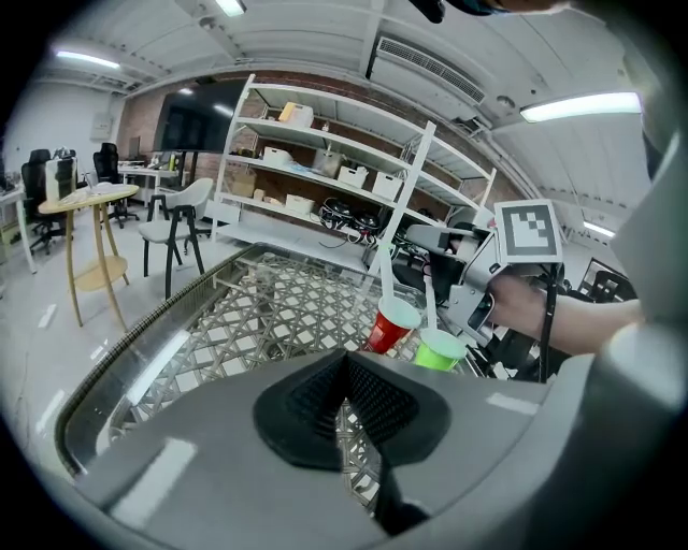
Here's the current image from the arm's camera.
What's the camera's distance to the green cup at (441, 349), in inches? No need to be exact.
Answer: ~8in
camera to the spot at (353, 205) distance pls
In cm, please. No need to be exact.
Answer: ~216cm
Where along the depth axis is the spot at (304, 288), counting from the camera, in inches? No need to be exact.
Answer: ~15in
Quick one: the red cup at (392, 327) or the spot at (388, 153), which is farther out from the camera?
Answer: The spot at (388, 153)
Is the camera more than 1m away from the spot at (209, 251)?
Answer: Yes
